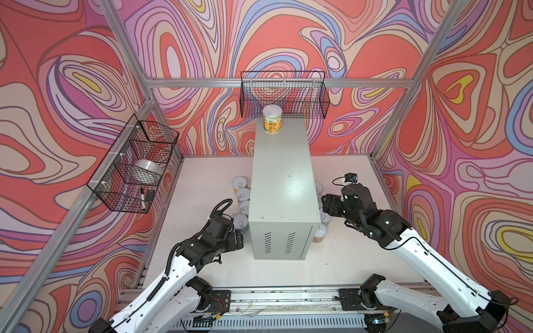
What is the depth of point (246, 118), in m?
1.093
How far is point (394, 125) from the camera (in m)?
1.093
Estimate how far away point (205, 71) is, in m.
0.899
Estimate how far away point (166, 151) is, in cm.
80.3
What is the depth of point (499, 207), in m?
0.581
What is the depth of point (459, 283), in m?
0.412
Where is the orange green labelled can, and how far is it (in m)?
(319, 237), 0.852 m
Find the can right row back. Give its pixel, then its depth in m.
(319, 188), 1.014 m
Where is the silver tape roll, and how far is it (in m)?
(146, 171), 0.715 m
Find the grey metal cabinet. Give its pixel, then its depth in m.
(284, 216), 0.588 m
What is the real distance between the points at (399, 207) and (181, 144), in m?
1.253
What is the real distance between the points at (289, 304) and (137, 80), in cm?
110.1
